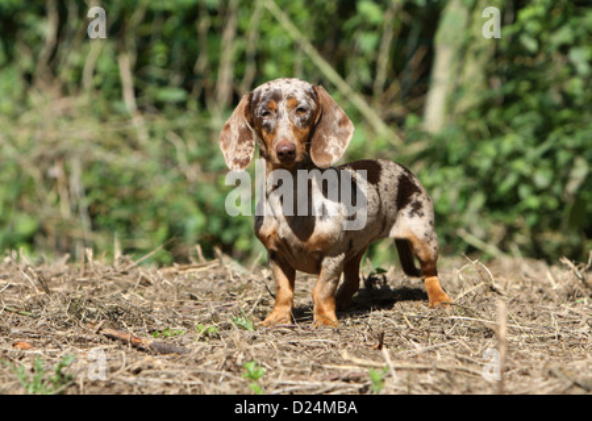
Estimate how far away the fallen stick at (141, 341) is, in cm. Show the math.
Opposite edges: (99, 331), (182, 353)
True size ~ 35.1 cm
Size in pixels = sqrt((182 - 99)**2 + (353 - 331)**2) = 86 px
Focal length ~ 720 px
Depth = focal length * true size / size in pixels = 720 * 35.1 / 86 = 293.9 cm
